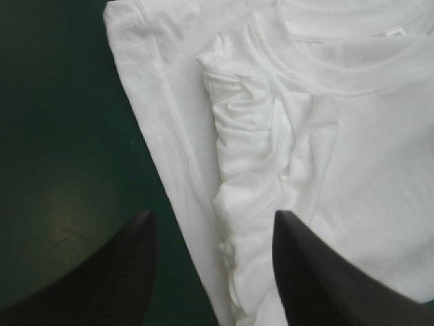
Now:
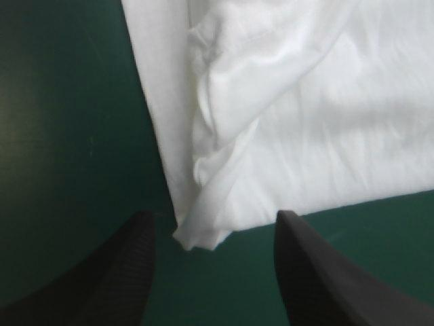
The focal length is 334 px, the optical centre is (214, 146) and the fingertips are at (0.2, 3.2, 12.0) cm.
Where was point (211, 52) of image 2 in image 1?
[232, 260]
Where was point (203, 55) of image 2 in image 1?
[228, 261]
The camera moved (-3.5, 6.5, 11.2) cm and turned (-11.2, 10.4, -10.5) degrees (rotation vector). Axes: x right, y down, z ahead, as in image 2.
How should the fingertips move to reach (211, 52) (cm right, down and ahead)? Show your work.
Same point in image 1: (232, 260)
Lens distortion: small
With the camera's turn undone = (232, 260) rotated by (11.2, -10.4, 10.5) degrees = (157, 188)
Disparity in y = 188 - 52 = 136 px
Pixels from centre = 188 - 146 = 42 px
Depth = (focal length × move down - pixels from centre × move ahead) / disparity = (334 × 6.5 - 42 × 11.2) / 136 = (2171 - 470.4) / 136 = 1700.6 / 136 = 12.5 cm
Right of the camera = (x - centre x) × depth / focal length = (211 - 214) × 12.5 / 334 = -0.1 cm
Down from the camera = (y - centre y) × depth / focal length = (52 - 146) × 12.5 / 334 = -3.5 cm
Offset = (right, down, depth) - fingertips = (-0.1, -3.5, 12.5) - (0.2, 3.2, 12.0) = (-0.3, -6.7, 0.5) cm
Between the fingers? no
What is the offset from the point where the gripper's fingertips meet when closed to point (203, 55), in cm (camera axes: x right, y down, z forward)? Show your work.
Same point in image 1: (228, 261)
Lens distortion: small
With the camera's turn undone = (228, 261) rotated by (11.2, -10.4, 10.5) degrees = (153, 188)
Disparity in y = 188 - 55 = 133 px
Pixels from centre = 188 - 146 = 42 px
Depth = (focal length × move down - pixels from centre × move ahead) / disparity = (334 × 6.5 - 42 × 11.2) / 133 = (2171 - 470.4) / 133 = 1700.6 / 133 = 12.8 cm
Right of the camera = (x - centre x) × depth / focal length = (203 - 214) × 12.8 / 334 = -0.4 cm
Down from the camera = (y - centre y) × depth / focal length = (55 - 146) × 12.8 / 334 = -3.5 cm
Offset = (right, down, depth) - fingertips = (-0.4, -3.5, 12.8) - (0.2, 3.2, 12.0) = (-0.6, -6.7, 0.8) cm
Between the fingers? no
